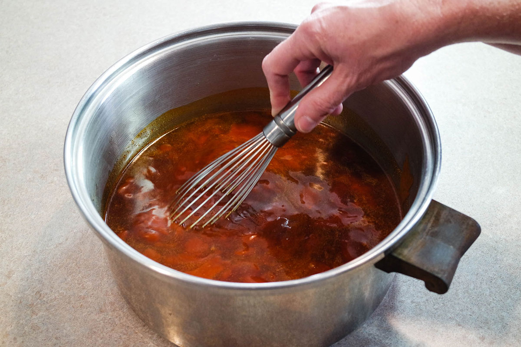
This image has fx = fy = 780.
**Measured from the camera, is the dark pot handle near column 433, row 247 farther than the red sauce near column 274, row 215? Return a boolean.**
False

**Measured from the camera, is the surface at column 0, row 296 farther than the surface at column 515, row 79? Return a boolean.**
False

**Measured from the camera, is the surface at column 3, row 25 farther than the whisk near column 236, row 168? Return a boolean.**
True

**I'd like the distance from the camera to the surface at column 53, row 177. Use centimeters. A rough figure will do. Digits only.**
67

